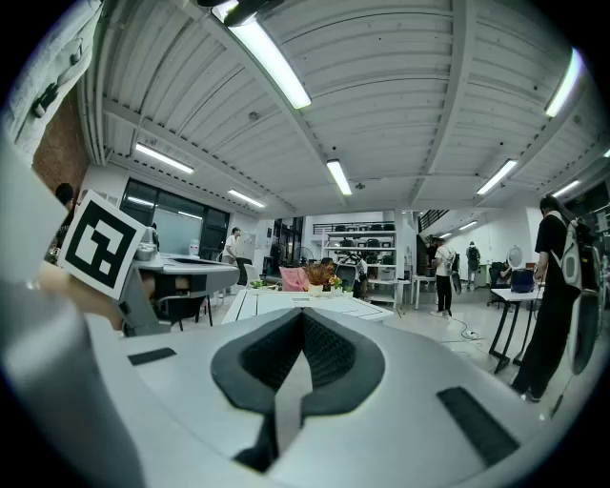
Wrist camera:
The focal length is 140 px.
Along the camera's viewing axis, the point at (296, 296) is 0.94 meters out.
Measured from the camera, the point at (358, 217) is 5.51 meters away.
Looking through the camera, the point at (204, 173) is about 2.97 meters away.
